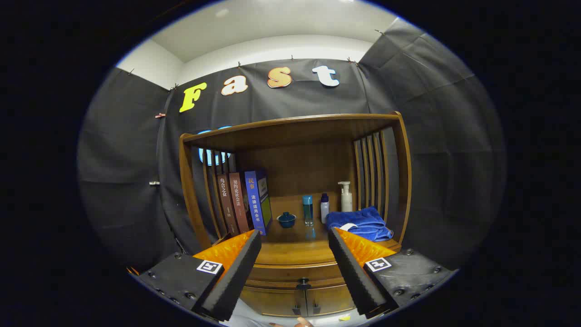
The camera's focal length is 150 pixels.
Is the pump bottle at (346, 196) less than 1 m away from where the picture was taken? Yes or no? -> Yes
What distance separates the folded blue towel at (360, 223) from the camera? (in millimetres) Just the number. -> 377
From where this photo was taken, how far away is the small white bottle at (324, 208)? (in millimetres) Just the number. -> 571
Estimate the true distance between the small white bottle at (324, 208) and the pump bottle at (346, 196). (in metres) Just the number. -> 0.105
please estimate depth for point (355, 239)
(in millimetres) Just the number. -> 108
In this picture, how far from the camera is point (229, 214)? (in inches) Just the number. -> 19.2
